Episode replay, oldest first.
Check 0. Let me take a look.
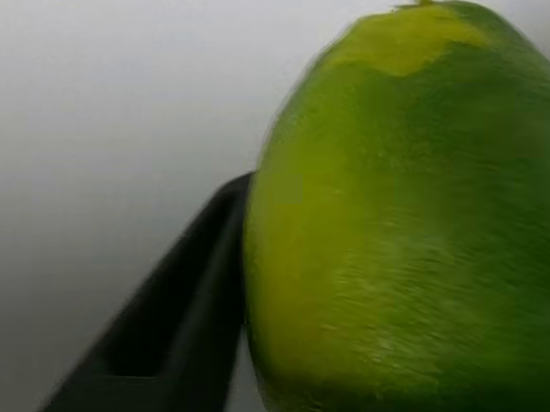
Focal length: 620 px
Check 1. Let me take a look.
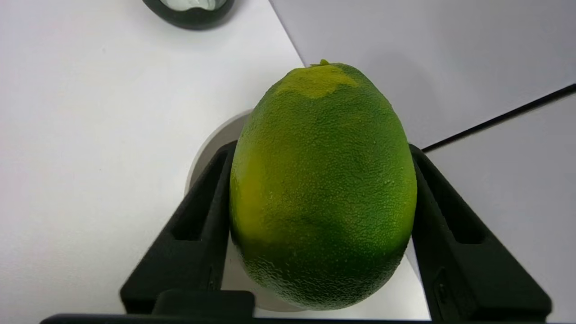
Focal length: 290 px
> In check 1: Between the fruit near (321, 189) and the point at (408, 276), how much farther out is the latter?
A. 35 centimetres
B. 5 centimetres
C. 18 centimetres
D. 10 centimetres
C
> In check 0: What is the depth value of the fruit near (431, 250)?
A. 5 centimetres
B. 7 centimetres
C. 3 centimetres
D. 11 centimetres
B
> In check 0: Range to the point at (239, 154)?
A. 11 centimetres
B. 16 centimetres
B
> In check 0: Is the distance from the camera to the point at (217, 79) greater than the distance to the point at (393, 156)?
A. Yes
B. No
A
